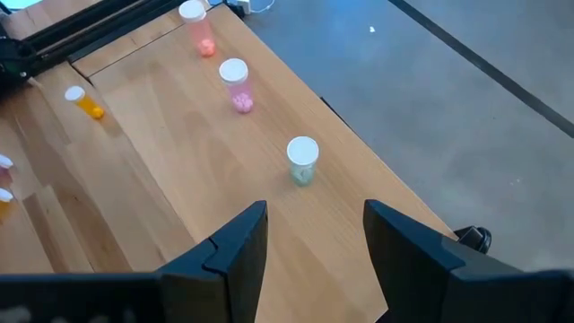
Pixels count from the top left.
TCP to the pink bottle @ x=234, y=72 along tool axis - 18.9 centimeters
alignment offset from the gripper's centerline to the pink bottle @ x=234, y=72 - Left 6.6 centimeters / up 3.8 centimeters
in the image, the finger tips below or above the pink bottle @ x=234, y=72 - Below
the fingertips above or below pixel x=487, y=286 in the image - Above
